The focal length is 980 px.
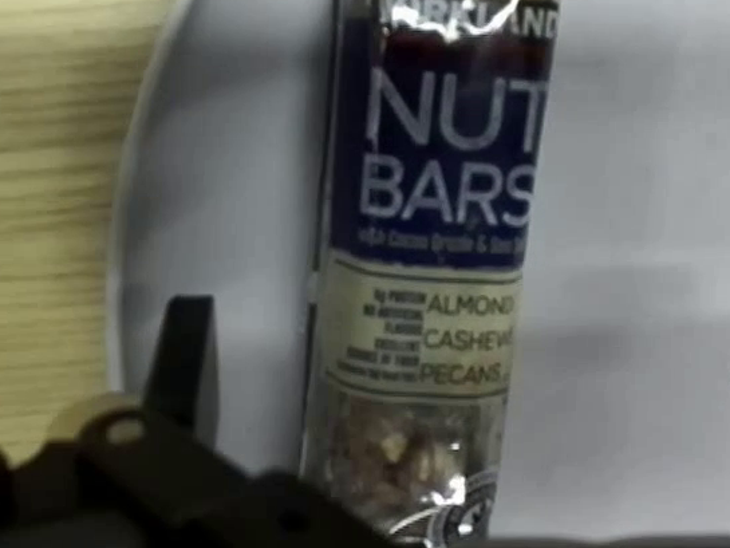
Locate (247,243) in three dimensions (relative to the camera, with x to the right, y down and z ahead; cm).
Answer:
(-2.2, -0.6, 17.8)

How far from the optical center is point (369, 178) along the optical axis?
16.4 centimetres

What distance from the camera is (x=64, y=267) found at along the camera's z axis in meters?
0.179

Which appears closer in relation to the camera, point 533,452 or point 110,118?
point 110,118

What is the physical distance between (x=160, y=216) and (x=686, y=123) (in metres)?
0.099

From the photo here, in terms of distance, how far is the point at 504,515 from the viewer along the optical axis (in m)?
0.202

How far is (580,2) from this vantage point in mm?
177

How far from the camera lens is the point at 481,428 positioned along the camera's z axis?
17.6 centimetres

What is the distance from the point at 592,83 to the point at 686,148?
0.073 ft

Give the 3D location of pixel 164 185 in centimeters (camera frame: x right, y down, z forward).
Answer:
(-3.6, -1.6, 17.1)

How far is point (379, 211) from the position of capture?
165 mm

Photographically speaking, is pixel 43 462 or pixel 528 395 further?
pixel 528 395

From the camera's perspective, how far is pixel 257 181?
0.576ft

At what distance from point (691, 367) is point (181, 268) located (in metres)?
0.102

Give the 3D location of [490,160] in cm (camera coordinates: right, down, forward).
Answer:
(2.1, -1.9, 16.4)

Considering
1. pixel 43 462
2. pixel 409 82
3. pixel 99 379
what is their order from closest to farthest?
pixel 43 462, pixel 409 82, pixel 99 379

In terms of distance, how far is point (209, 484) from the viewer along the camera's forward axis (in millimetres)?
102

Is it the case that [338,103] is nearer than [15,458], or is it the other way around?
[338,103]

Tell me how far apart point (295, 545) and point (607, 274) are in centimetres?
11.8

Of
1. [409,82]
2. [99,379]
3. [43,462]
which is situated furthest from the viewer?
[99,379]

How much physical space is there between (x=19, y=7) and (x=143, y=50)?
0.023 meters

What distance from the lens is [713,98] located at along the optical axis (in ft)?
0.608

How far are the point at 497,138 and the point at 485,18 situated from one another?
0.020m
